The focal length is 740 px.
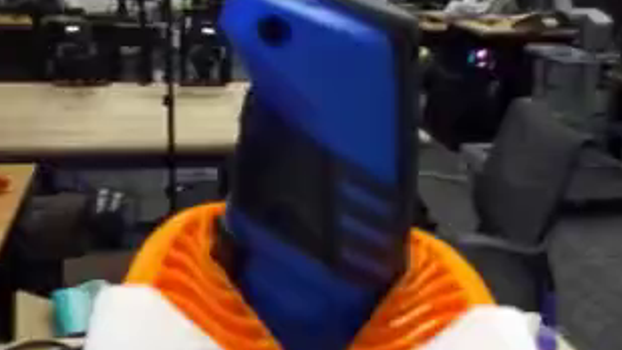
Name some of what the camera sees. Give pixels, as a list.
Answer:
- screwdriver (323, 173)

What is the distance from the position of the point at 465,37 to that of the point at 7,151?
3.51 meters

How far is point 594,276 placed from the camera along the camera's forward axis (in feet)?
11.47

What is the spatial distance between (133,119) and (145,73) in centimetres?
199.2

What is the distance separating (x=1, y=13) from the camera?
4.05 m

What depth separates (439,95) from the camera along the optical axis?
471.8 centimetres

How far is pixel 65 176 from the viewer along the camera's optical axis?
217.6 centimetres

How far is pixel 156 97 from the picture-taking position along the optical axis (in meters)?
2.65

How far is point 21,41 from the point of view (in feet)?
12.52

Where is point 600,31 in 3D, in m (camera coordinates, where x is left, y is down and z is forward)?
(-1.520, -0.757, 3.893)

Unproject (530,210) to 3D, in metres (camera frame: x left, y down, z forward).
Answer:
(-0.580, 0.093, 1.962)

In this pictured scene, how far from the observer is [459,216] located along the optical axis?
2923 mm

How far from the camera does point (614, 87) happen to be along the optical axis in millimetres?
4201
